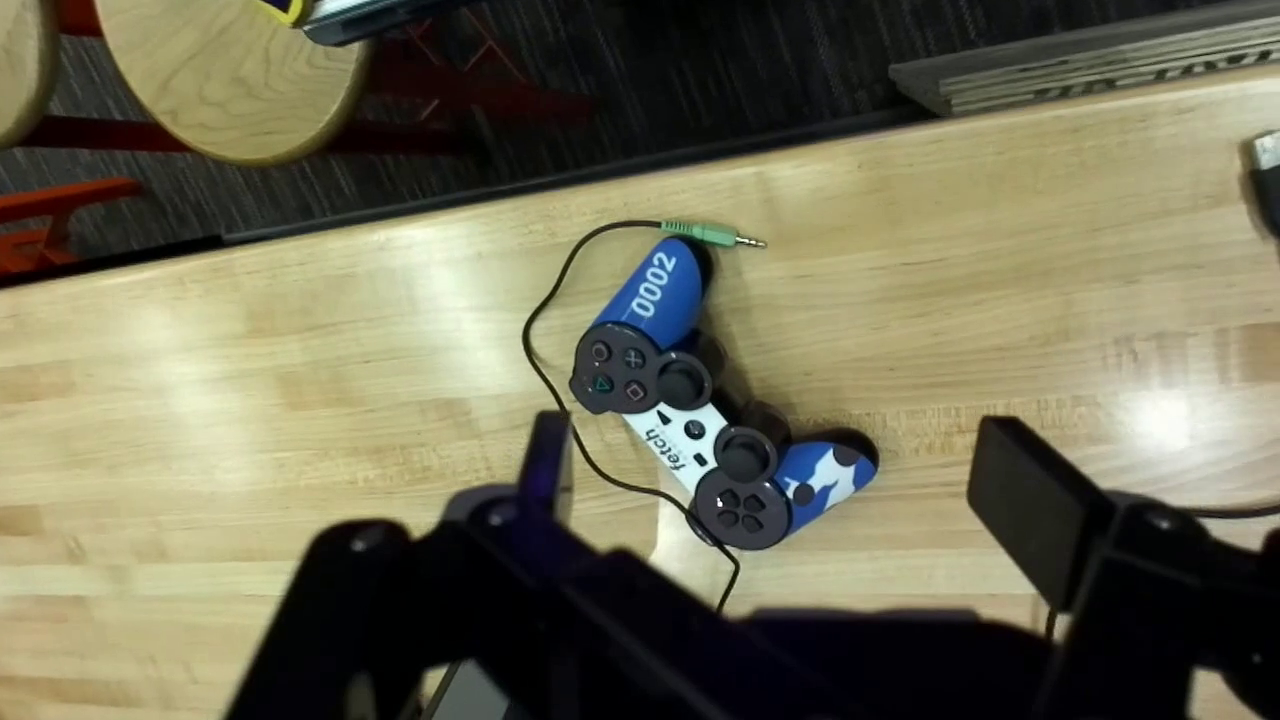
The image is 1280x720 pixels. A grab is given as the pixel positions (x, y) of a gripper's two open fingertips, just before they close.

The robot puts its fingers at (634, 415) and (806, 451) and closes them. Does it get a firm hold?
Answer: No

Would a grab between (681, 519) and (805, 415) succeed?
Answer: Yes

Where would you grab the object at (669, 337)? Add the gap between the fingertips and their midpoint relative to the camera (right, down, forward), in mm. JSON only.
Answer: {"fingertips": [[600, 433], [749, 348]], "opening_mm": 90, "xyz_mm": [14, 15, 358]}

